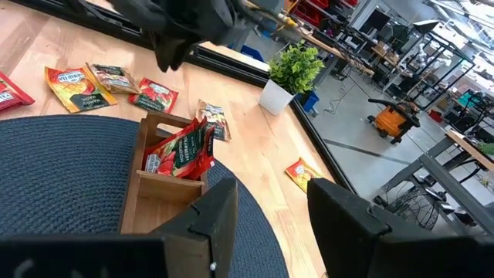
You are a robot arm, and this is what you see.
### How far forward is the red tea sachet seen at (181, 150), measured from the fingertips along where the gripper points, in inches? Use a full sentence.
In the gripper's forward direction, the gap from the tips to the red tea sachet seen at (181, 150) measures 6.2 in.

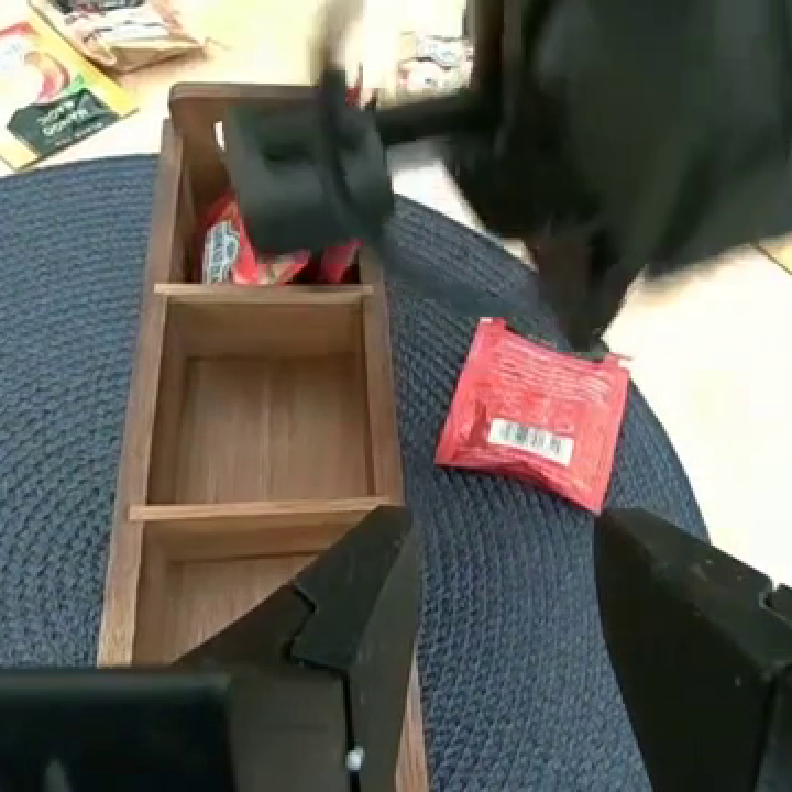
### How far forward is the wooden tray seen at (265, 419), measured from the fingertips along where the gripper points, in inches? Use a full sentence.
In the gripper's forward direction, the gap from the tips to the wooden tray seen at (265, 419) measures 5.3 in.

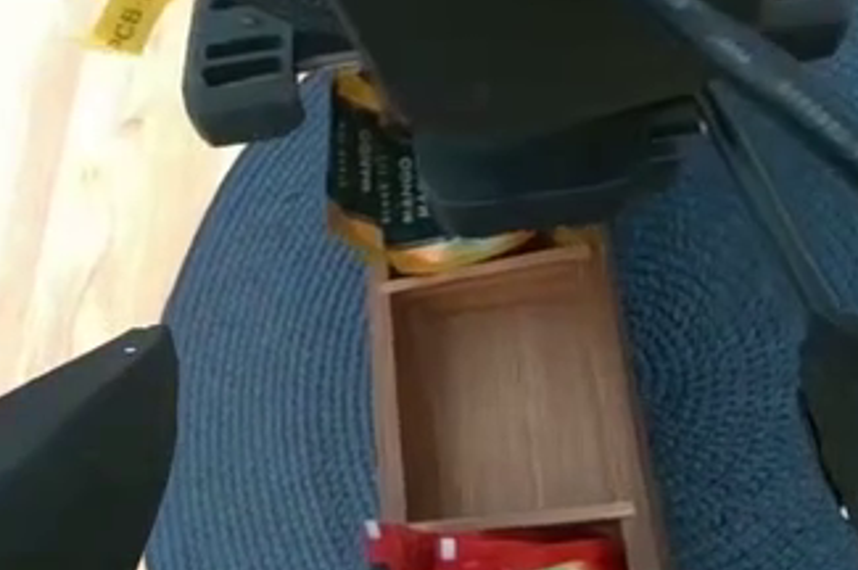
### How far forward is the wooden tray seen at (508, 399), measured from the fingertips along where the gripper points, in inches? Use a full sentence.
In the gripper's forward direction, the gap from the tips to the wooden tray seen at (508, 399) measures 6.2 in.

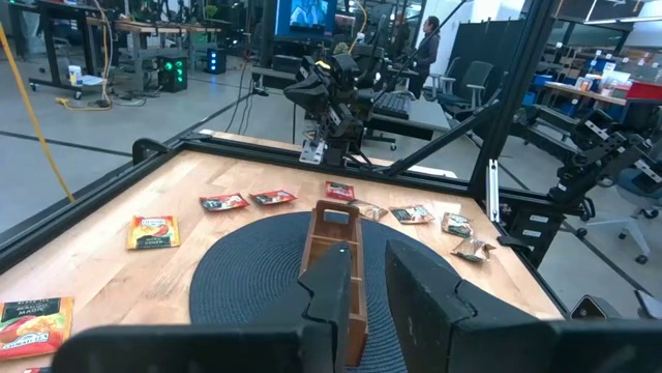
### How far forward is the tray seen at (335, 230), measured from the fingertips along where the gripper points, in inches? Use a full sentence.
In the gripper's forward direction, the gap from the tips to the tray seen at (335, 230) measures 15.0 in.

